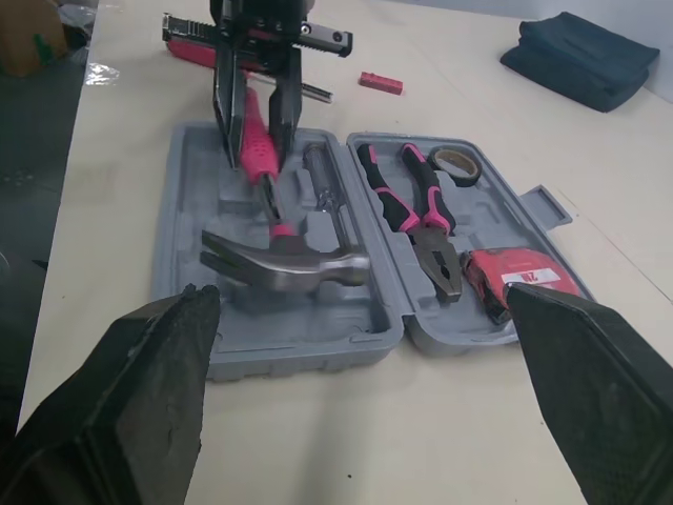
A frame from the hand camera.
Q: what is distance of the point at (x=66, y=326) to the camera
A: Maybe 0.194 meters.
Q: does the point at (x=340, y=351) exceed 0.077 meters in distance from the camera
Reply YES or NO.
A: YES.
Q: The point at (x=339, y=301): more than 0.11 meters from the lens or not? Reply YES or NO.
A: YES.
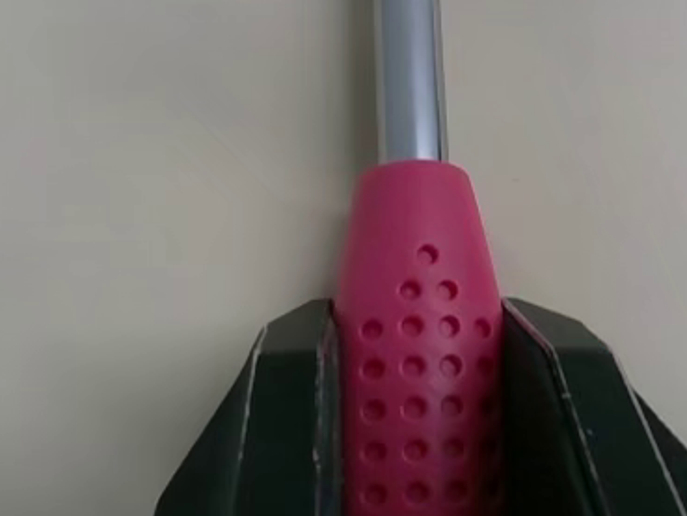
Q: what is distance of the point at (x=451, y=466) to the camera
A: Maybe 0.078 meters.
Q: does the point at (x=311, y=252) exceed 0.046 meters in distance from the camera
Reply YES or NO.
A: YES.
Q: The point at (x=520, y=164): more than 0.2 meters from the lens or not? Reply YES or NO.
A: NO.
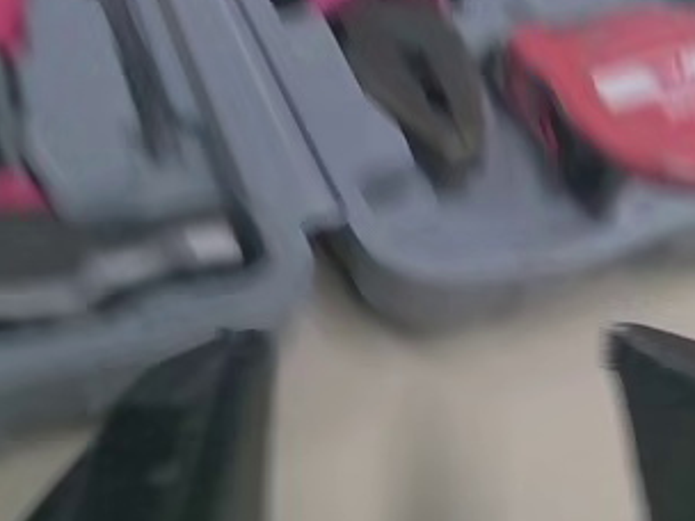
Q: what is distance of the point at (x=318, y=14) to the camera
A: Maybe 0.204 meters.
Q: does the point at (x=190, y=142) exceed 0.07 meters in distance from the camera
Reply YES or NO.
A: YES.
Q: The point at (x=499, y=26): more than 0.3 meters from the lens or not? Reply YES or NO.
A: NO.
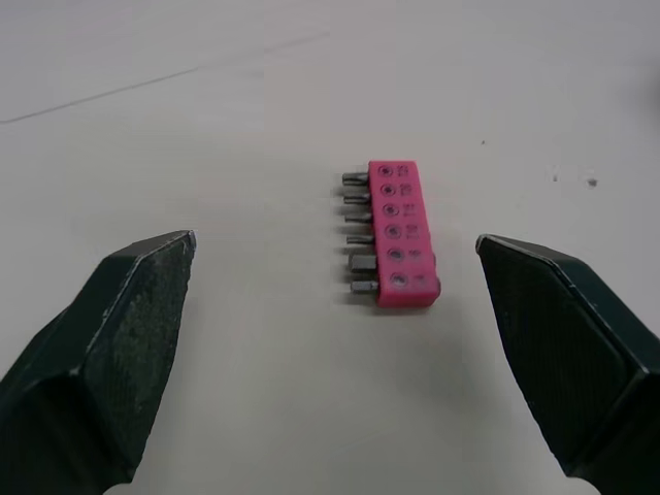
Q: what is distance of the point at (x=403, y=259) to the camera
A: Maybe 0.119 meters.
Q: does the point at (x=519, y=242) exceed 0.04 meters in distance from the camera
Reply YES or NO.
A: YES.
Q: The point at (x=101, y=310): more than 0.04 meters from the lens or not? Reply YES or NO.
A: YES.
